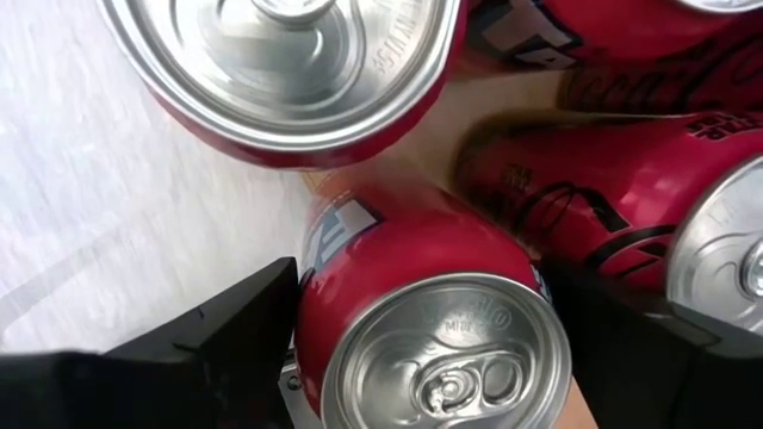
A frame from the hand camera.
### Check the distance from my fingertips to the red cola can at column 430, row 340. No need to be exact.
Distance is 0.03 metres.

